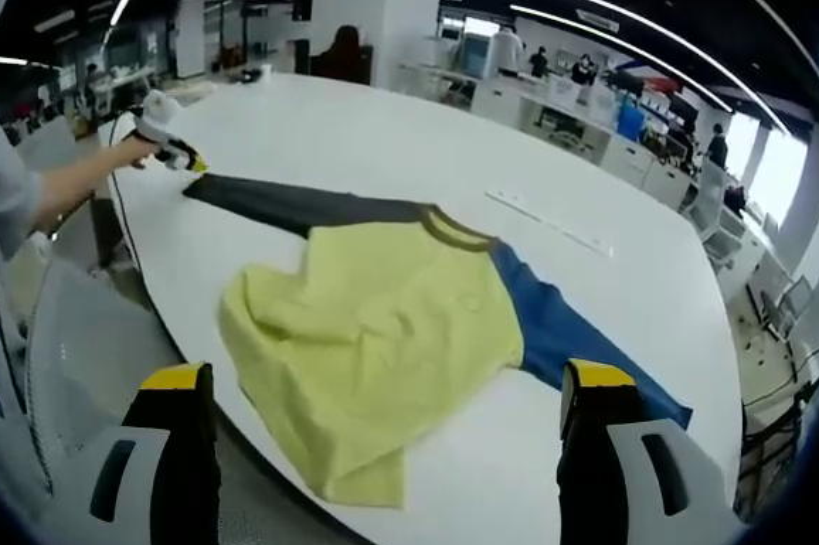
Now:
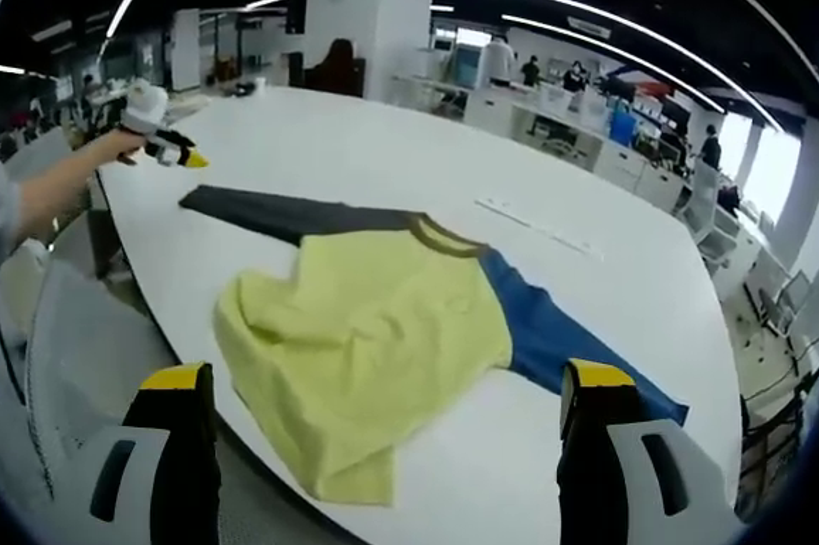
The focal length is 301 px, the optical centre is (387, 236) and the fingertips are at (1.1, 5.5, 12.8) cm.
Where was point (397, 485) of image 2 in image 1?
[407, 487]
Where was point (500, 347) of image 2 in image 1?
[512, 346]
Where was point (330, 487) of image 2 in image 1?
[339, 489]
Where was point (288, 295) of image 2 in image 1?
[296, 289]
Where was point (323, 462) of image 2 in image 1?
[333, 463]
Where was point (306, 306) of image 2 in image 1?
[314, 302]
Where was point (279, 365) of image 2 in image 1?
[287, 363]
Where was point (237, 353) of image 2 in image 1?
[243, 349]
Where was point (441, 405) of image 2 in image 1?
[452, 405]
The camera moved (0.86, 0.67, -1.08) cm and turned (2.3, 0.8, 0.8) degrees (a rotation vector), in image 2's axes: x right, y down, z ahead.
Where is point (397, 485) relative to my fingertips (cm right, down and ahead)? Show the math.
In image 1: (407, 487)
Lens distortion: too large to triangulate
Depth by eye ≈ 19.2 cm
Right of the camera ≈ 0.9 cm
Down from the camera ≈ 21.5 cm
Offset = (right, down, depth) − fingertips = (0.9, 21.5, 19.2) − (1.1, 5.5, 12.8) = (-0.2, 16.0, 6.4) cm
Between the fingers? no
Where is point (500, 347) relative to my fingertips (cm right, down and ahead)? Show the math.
In image 1: (512, 346)
Lens distortion: too large to triangulate
Depth by eye ≈ 31.5 cm
Right of the camera ≈ 13.3 cm
Down from the camera ≈ 12.9 cm
Offset = (right, down, depth) − fingertips = (13.3, 12.9, 31.5) − (1.1, 5.5, 12.8) = (12.2, 7.4, 18.7) cm
Between the fingers? no
